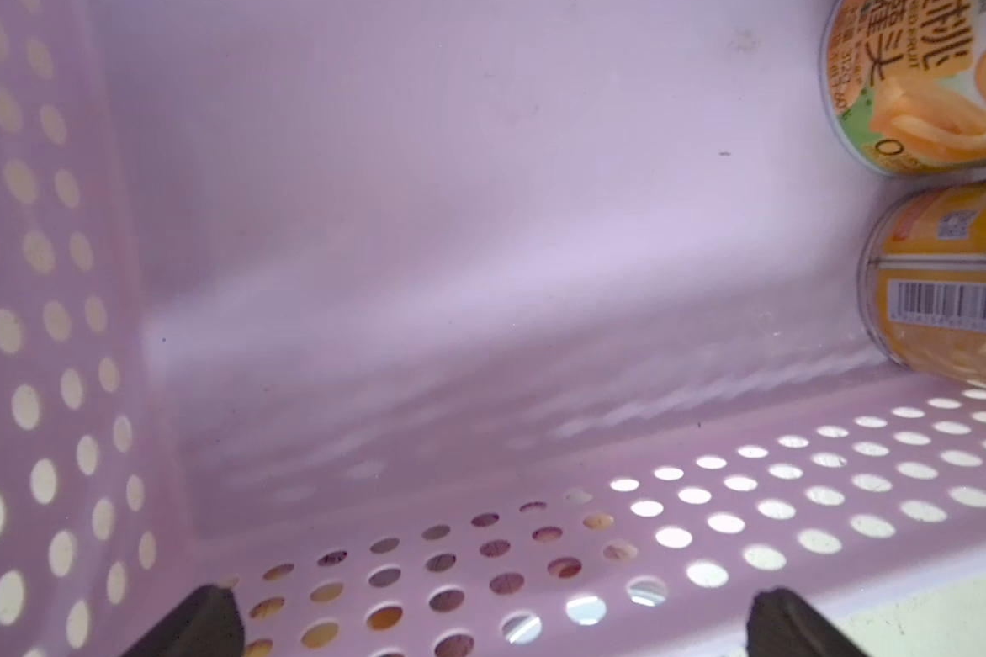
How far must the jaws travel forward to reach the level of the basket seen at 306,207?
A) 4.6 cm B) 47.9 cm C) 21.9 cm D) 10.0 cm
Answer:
D) 10.0 cm
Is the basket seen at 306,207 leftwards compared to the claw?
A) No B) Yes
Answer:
B) Yes
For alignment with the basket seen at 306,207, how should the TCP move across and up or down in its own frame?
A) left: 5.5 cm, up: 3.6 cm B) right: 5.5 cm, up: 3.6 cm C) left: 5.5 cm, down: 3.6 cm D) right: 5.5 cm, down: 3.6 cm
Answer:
A) left: 5.5 cm, up: 3.6 cm
